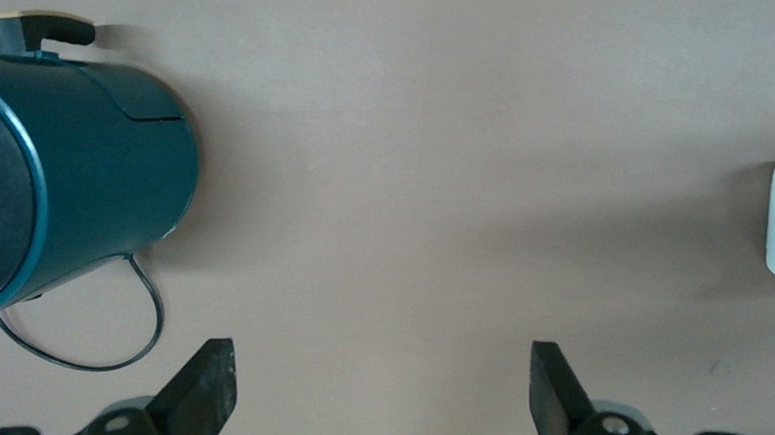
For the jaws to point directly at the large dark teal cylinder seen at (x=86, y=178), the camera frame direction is up.
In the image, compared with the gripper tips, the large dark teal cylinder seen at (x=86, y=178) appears higher.
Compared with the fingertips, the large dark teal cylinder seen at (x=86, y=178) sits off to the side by 0.263 m to the left.
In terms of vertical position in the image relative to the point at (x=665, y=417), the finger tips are further up.
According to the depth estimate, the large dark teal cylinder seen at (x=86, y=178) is 0.415 m from the camera.
